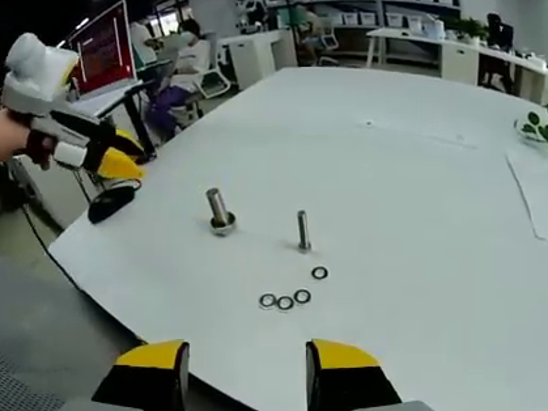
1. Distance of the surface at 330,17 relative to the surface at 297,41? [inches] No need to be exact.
Approximately 62 inches.
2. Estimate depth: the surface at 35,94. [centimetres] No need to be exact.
It's roughly 17 centimetres from the lens.
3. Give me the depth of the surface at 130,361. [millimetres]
It's 75 millimetres away.
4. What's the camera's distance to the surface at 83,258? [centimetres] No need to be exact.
The depth is 39 centimetres.
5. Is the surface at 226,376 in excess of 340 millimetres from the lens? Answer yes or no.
No
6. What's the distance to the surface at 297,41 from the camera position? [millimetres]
Roughly 3871 millimetres.
